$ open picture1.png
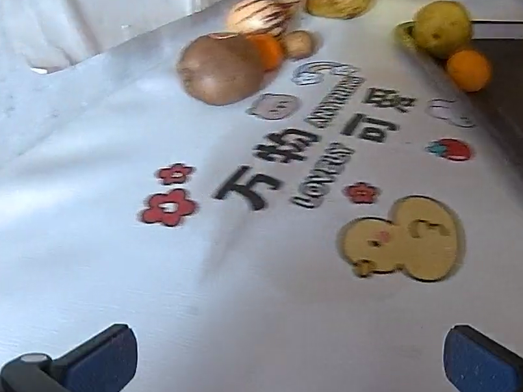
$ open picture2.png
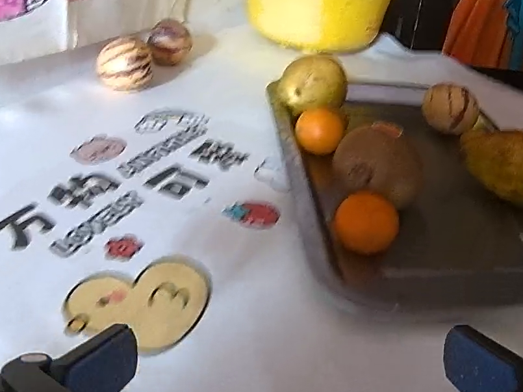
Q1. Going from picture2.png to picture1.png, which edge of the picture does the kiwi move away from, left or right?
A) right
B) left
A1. A

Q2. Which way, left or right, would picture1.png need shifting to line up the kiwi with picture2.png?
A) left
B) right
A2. B

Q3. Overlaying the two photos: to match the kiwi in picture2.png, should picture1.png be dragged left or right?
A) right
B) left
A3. A

